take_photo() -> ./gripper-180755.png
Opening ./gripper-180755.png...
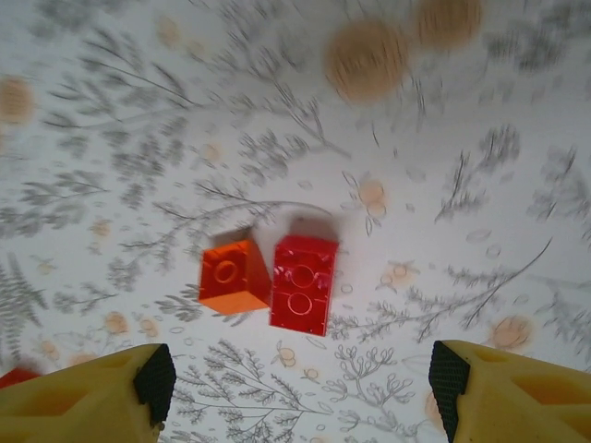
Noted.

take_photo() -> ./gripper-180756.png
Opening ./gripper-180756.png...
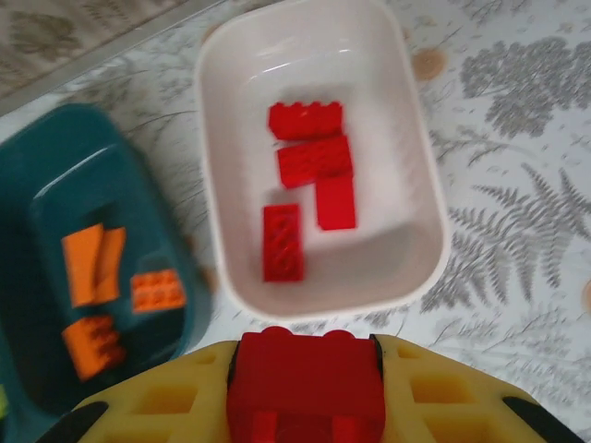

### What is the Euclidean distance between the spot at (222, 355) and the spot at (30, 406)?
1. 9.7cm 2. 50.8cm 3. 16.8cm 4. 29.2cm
4.

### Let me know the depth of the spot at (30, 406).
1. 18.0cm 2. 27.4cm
2.

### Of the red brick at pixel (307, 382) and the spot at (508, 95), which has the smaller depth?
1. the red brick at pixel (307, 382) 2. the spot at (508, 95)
1.

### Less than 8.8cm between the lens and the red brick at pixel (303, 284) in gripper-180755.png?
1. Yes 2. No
2.

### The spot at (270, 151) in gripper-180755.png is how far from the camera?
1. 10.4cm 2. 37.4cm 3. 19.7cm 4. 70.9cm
3.

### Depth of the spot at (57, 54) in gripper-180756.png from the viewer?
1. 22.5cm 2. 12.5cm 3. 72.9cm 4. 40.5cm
4.

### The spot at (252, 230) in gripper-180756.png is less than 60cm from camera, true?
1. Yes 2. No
1.

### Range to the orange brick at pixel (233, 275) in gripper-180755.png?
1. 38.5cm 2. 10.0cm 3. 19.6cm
3.

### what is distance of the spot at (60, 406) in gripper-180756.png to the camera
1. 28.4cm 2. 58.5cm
1.

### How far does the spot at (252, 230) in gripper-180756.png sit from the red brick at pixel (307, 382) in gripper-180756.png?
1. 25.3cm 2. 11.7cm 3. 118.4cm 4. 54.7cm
1.

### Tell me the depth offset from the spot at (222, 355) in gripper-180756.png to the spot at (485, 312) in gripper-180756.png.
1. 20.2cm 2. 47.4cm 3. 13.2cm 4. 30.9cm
1.

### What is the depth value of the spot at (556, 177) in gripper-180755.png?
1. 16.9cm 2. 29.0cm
1.

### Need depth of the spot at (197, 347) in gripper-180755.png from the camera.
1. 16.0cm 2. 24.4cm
2.

